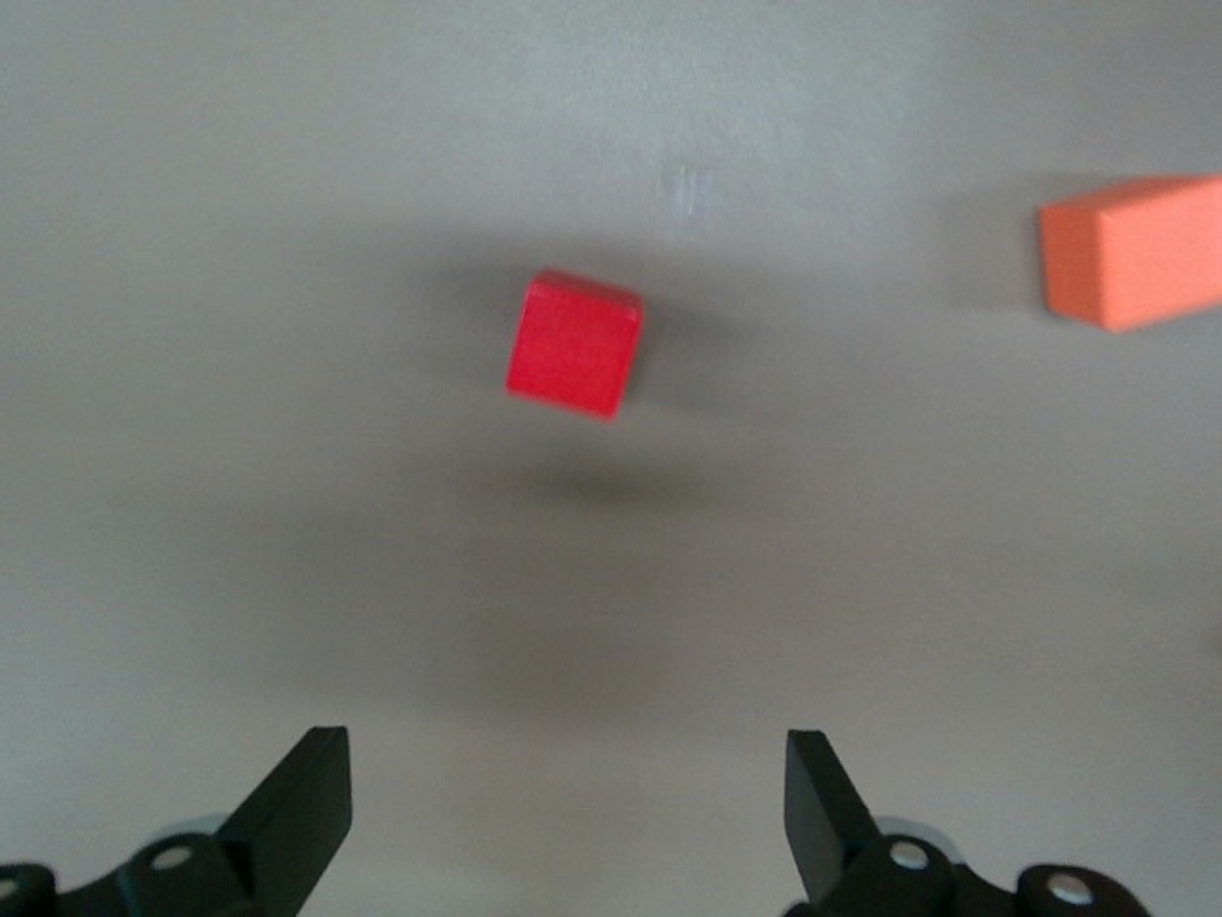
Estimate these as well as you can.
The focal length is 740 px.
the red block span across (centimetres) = 5.4
